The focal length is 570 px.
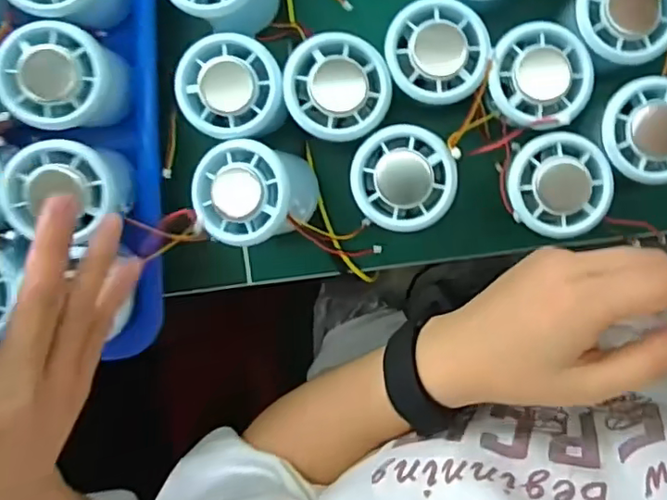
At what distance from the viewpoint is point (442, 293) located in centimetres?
35.0

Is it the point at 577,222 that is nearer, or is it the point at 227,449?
the point at 577,222

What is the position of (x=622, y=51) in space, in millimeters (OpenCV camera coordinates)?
(158, -108, 286)

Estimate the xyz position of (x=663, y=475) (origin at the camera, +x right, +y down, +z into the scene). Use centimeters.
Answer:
(14.4, 9.8, 24.7)

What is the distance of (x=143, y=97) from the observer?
0.35 m

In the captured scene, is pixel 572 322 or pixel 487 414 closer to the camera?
pixel 572 322

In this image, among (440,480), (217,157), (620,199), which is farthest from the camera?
(620,199)

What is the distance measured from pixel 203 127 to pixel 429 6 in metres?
0.14

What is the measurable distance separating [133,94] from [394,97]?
159mm

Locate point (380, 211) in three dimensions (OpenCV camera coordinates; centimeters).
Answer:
(2.7, -2.2, 31.7)

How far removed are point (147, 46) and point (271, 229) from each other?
0.446 ft

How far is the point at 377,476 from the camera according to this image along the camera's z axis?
11.89 inches

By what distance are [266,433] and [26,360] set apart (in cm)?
17.6

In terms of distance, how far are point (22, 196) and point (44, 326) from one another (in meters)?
0.09

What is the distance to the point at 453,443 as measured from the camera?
308 mm

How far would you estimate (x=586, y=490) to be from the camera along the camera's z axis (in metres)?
0.27

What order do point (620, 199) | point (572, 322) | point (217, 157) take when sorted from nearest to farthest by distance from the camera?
point (572, 322) → point (217, 157) → point (620, 199)

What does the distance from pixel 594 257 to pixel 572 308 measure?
38 mm

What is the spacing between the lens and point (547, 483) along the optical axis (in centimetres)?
27.8

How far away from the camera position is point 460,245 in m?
0.39

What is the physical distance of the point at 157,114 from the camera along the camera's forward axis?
0.35 m

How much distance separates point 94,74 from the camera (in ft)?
1.05

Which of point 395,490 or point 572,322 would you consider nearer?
point 572,322
